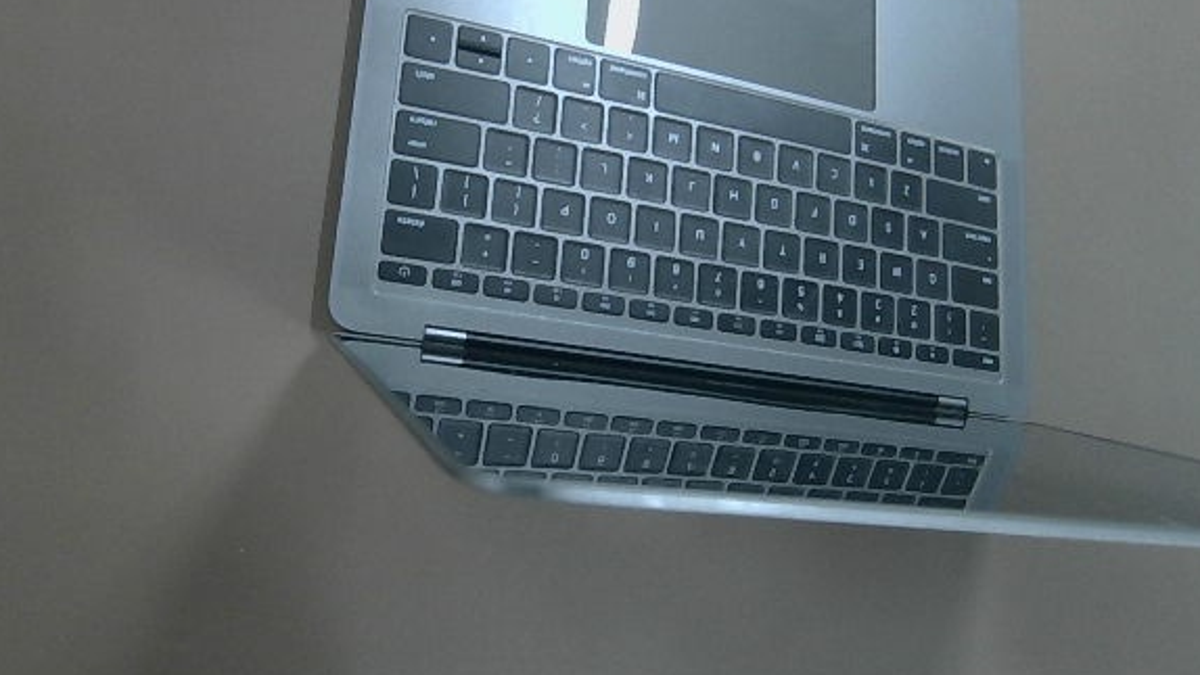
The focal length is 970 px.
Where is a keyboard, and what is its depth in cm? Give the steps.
Position in the image: (580, 180)
Opposite edges: (682, 324), (720, 87)
Size in the image = √((720 - 682)² + (324 - 87)²) = 240 px
True size ≈ 10.0 cm
Depth = focal length × true size / size in the image = 970 × 10.0 / 240 = 40.4 cm
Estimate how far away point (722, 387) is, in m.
0.38
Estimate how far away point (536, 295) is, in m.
0.35
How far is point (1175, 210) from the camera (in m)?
0.49
